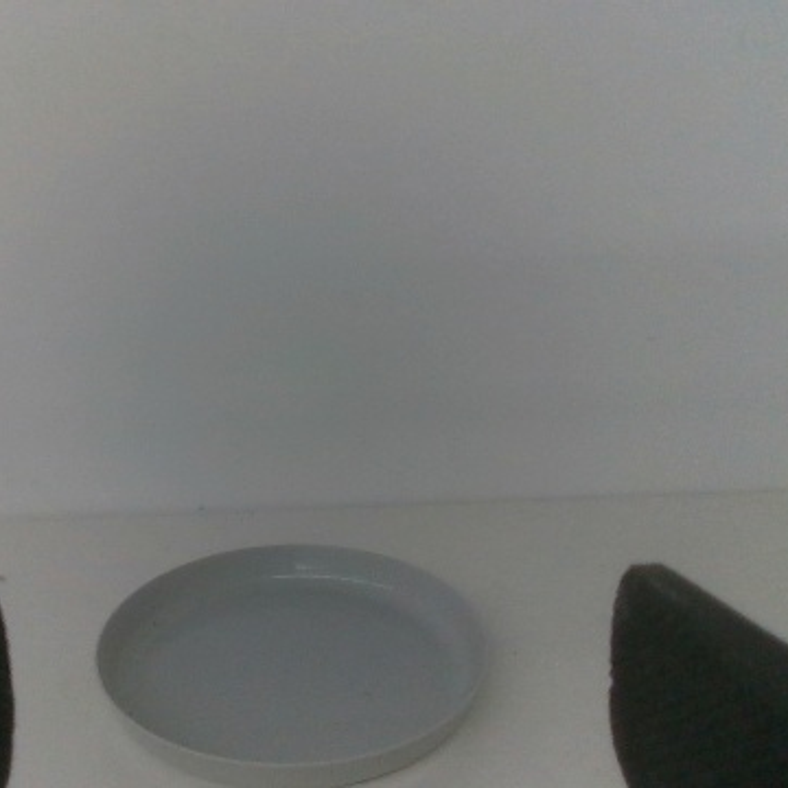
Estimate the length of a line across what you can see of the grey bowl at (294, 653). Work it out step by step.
Real size: about 18.0 cm
Edges: (97, 666), (484, 666)
Apparent size = 484 - 97 = 387 px
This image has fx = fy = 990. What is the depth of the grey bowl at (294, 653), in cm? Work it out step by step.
Depth = focal length * real size / apparent size = 990 * 18.0 / 387 = 46.0 cm
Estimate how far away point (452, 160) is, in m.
0.58
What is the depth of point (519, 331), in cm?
62.2
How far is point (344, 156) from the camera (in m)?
0.58
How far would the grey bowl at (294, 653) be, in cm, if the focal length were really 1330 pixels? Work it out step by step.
Depth = focal length * real size / apparent size = 1330 * 18.0 / 387 = 61.9 cm
